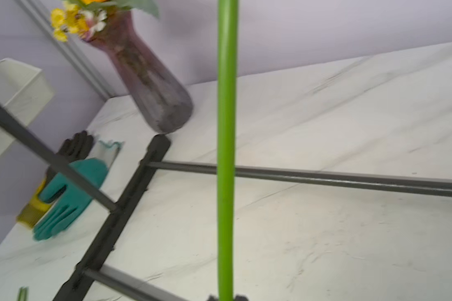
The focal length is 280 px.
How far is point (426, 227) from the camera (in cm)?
27.0
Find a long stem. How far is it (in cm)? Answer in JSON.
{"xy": [225, 187], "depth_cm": 6.9}
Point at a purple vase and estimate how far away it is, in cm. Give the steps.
Position in the image: (161, 98)
Edges: (125, 85), (159, 60)
Size in the image = sqrt((159 - 125)^2 + (85 - 60)^2) = 42 px
True size: about 7.5 cm
Distance = focal length * true size / size in the image = 280 * 7.5 / 42 = 50.0 cm
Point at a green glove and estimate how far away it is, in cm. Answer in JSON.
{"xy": [74, 201], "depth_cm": 54.0}
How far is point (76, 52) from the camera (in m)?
0.74
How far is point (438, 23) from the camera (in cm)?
40.4
